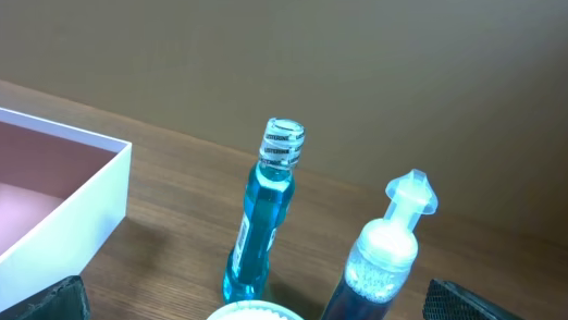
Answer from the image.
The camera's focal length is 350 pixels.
* **distance to point (508, 170) minus distance to point (85, 310) (centimetres):** 52
* **farther from camera (point (460, 223) vs point (31, 180)):** point (460, 223)
* **depth to point (242, 147) (centimetres):** 64
